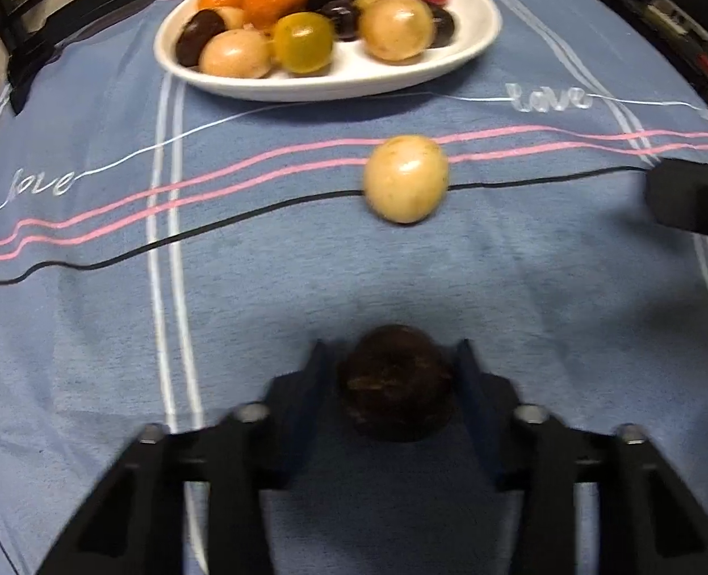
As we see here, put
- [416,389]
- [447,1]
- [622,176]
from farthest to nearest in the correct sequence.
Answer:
[447,1] → [622,176] → [416,389]

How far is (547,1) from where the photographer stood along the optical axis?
0.232 metres

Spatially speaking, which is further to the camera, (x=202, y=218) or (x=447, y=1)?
(x=447, y=1)

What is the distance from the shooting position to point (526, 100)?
0.184m

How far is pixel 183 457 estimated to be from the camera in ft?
0.238

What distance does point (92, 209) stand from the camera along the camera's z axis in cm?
15.9

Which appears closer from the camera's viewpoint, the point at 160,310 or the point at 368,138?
the point at 160,310

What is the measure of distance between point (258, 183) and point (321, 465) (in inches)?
5.10

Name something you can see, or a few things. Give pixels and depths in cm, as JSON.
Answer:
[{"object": "dark brown fruit", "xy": [396, 383], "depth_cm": 11.1}, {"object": "blue cloth", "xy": [532, 284], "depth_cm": 14.3}, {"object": "white oval plate", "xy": [447, 63], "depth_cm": 14.9}, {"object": "loose tan fruit", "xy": [406, 179], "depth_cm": 13.2}]

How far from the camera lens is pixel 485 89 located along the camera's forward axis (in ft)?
0.615

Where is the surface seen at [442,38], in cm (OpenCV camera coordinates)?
(5.6, -16.8, 18.7)

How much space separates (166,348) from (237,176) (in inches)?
3.57

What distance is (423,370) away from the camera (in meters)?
0.112

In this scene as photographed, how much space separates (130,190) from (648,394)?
0.953 ft

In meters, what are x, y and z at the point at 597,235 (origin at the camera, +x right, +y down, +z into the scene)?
(0.127, -0.025, 0.150)

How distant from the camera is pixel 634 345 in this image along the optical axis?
0.127 m

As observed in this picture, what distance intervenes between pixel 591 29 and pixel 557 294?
315mm

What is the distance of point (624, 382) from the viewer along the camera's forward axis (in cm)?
12.0
